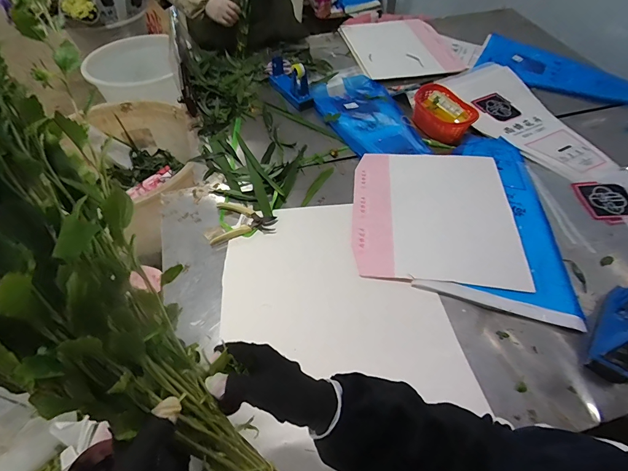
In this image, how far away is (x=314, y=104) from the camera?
120.0 centimetres

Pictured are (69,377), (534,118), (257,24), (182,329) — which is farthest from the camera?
(257,24)

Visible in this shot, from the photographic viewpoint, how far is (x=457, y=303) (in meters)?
0.747

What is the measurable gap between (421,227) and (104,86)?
2115 mm

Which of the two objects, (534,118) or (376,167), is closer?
(376,167)

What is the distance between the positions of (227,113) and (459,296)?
936 mm

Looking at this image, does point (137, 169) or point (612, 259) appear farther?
point (137, 169)

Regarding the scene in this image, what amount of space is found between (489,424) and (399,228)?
26.33 inches

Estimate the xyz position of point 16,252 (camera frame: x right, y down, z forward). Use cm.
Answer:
(-17.9, 1.0, 20.7)

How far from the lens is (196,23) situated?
1469mm

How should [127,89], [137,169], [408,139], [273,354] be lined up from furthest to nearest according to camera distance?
[127,89] → [137,169] → [408,139] → [273,354]

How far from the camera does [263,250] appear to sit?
0.827 m

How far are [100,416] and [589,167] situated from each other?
1.330 metres

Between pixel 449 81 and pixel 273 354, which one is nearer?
pixel 273 354

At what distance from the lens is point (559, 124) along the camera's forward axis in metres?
1.226

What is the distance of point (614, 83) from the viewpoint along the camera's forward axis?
1.589 m

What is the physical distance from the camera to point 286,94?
1222 millimetres

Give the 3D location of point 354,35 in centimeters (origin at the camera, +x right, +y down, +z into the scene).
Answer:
(18.7, -91.4, 157.8)

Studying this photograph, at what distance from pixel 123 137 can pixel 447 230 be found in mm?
1663

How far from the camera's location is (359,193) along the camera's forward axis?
94.9 cm

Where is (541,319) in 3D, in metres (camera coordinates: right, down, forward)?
(0.486, 0.180, 0.737)

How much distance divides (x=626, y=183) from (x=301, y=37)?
134.2 cm

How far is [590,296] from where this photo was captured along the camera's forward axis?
794 millimetres
